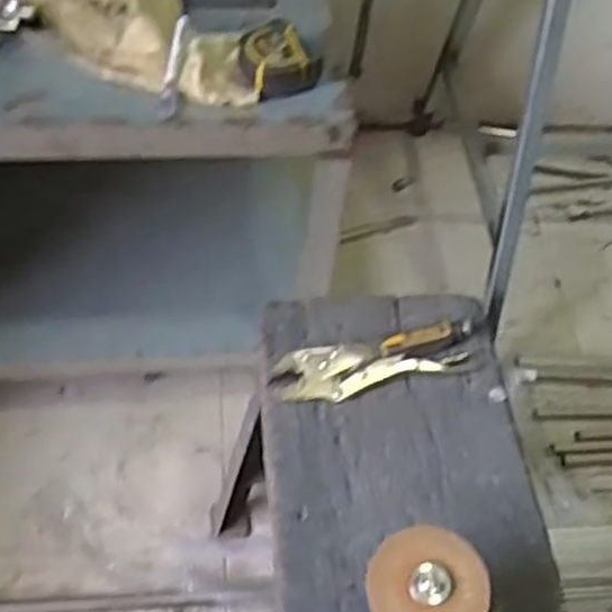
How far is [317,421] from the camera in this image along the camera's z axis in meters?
0.800

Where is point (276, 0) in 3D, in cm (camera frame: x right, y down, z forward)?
(-3.5, -35.5, 97.7)

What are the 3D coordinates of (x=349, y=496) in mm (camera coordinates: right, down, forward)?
(40, 175, 753)

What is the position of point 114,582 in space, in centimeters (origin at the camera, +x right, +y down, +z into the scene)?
(-25.0, 36.1, 107.0)

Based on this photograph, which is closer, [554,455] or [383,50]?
[554,455]

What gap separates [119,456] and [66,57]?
571 mm

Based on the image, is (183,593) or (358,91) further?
(358,91)

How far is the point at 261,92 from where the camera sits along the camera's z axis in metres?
0.858

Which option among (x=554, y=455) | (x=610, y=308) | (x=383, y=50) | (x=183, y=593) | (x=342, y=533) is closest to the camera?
(x=342, y=533)

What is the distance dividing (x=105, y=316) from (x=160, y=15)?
509 millimetres

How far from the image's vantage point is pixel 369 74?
1.622 metres

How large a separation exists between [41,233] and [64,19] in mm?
487

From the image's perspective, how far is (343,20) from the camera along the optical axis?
1.078 metres

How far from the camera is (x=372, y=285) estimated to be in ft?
4.669

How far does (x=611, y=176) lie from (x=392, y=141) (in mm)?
456

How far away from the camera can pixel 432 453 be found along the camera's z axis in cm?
78.6

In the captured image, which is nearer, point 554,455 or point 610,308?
point 554,455

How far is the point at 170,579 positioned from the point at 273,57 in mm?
668

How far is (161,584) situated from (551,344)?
72.7cm

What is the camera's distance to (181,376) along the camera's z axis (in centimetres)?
126.2

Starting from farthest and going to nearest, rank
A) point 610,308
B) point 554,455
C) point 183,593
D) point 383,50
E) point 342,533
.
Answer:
point 383,50 → point 610,308 → point 554,455 → point 183,593 → point 342,533

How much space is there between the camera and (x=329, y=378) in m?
0.817

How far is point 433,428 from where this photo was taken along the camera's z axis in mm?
805
